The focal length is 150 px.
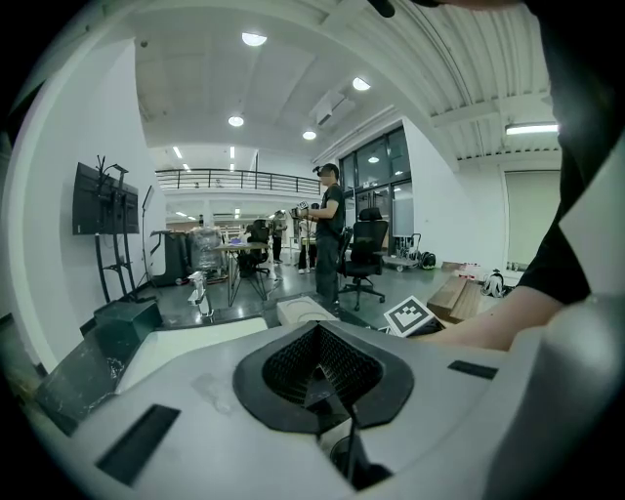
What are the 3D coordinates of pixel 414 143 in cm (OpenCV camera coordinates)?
(268.7, -288.9, 303.2)

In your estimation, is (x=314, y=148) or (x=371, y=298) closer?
(x=371, y=298)

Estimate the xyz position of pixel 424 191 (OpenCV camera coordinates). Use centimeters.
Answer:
(282.0, -149.4, 317.2)

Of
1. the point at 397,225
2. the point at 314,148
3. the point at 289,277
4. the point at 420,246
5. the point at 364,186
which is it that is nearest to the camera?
the point at 289,277

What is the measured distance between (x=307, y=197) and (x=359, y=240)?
4.722 m

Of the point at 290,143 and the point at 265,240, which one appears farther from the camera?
the point at 290,143

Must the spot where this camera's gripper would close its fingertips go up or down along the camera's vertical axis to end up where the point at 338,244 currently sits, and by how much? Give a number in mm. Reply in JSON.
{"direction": "up", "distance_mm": 99}

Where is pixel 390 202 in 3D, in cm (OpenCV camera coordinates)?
(239.3, -150.2, 431.5)

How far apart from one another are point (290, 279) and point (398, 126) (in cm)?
541.7

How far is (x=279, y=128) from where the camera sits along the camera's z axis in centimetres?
463.6

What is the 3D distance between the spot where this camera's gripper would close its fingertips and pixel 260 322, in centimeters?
45.2

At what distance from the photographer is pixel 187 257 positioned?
236.8 cm

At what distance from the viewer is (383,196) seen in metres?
4.565

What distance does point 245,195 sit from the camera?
195.94 inches

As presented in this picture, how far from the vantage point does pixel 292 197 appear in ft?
19.151

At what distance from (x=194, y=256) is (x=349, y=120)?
20.198ft

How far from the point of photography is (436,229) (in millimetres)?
3081

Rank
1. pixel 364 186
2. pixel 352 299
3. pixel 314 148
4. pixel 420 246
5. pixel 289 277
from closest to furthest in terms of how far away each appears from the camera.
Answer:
pixel 352 299, pixel 289 277, pixel 420 246, pixel 364 186, pixel 314 148

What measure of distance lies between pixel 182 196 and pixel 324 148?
18.964 ft

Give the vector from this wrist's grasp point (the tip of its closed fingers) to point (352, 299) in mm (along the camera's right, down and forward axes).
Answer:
(455, 577, 1668)

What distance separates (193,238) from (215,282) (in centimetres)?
86.2

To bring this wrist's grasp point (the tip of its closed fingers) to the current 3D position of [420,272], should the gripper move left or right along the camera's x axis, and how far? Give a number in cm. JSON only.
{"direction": "right", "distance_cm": 225.9}

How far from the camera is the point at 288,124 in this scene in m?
4.513

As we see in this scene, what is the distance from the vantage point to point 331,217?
1271 mm

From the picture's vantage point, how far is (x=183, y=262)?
222.3 cm

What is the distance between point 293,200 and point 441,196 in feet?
16.595

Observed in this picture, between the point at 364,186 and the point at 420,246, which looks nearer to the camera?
the point at 420,246
